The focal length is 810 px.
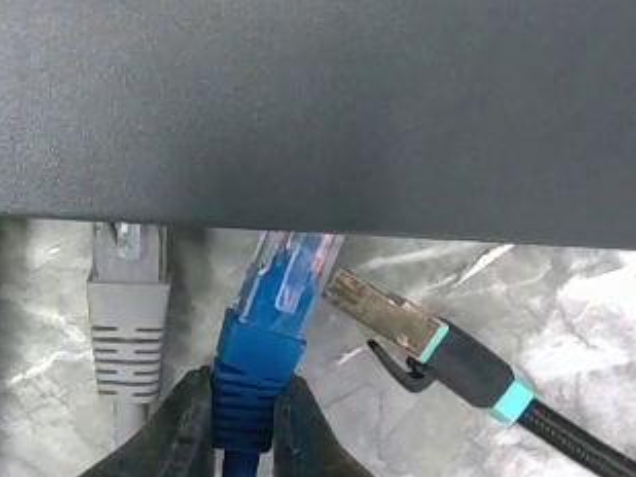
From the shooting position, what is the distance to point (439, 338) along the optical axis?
14.6cm

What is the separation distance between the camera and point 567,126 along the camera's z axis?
0.398 ft

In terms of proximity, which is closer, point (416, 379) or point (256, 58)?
point (256, 58)

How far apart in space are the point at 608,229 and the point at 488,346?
39 mm

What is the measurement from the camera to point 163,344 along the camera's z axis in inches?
5.83

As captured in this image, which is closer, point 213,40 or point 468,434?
point 213,40

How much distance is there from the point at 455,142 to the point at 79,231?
6.7cm

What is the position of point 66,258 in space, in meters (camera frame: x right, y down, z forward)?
(-0.045, 0.003, 0.142)

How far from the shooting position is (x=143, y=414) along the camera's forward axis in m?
0.141

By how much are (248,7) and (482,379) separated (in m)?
0.078

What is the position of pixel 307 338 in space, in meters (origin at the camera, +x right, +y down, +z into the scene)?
(-0.002, 0.019, 0.152)

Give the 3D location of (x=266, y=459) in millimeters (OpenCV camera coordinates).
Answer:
(-10, 43, 154)

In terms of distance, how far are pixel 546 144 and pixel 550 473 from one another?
3.06 inches

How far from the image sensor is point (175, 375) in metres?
0.150

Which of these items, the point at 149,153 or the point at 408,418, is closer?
the point at 149,153

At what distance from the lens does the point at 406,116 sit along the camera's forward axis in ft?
0.386

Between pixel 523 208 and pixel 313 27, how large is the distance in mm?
41

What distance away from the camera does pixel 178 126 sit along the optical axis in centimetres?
11.4

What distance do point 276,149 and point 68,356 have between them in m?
0.060

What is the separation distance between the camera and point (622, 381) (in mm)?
163

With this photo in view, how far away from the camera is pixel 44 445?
0.491 ft
